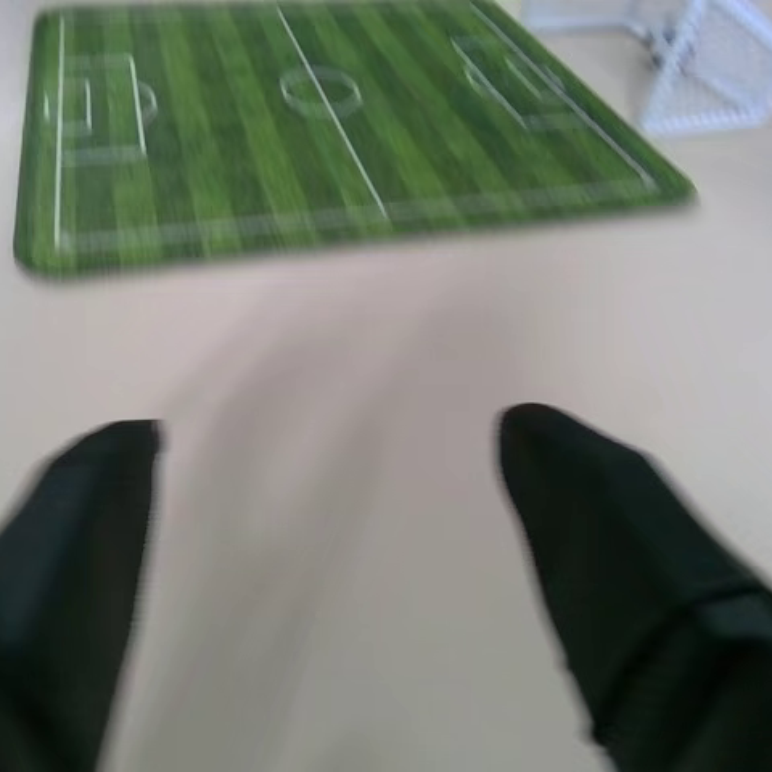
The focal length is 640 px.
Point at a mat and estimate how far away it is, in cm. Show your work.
Pixel: (332, 129)
Edges: (22, 147), (579, 81)
Apparent size = √((579 − 22)² + (147 − 81)²) = 561 px
Actual size ≈ 24.6 cm
Depth = focal length × actual size / apparent size = 640 × 24.6 / 561 = 28.1 cm
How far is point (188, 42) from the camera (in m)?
0.305
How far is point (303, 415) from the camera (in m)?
0.163
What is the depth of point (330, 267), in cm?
20.4
